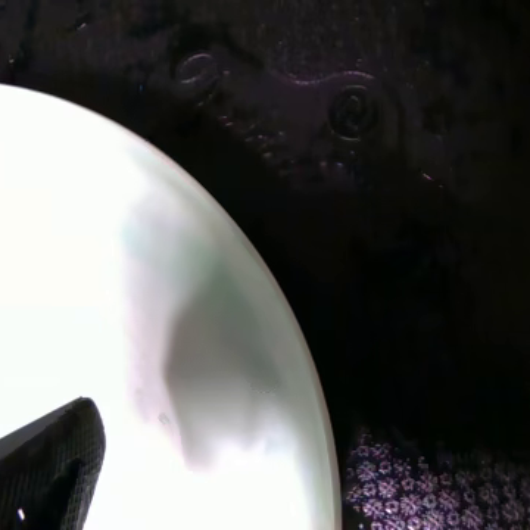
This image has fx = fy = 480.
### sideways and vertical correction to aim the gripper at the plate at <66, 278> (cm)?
left by 6 cm, up by 2 cm

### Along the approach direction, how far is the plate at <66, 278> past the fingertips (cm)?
approx. 3 cm

